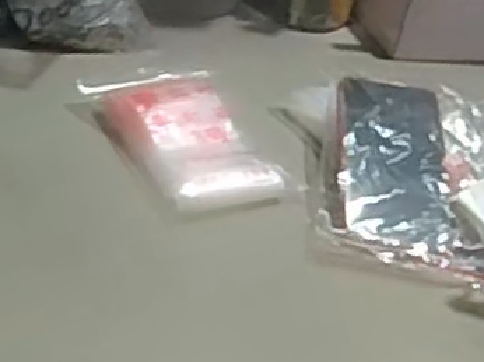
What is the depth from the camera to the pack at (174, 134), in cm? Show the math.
Opposite edges: (78, 85), (296, 189)
Physical size across the view ≈ 17.5 cm
Size in pixels = √((296 − 78)² + (189 − 85)²) = 242 px
Focal length ≈ 910 px
Depth = focal length × physical size / size in pixels = 910 × 17.5 / 242 = 65.8 cm
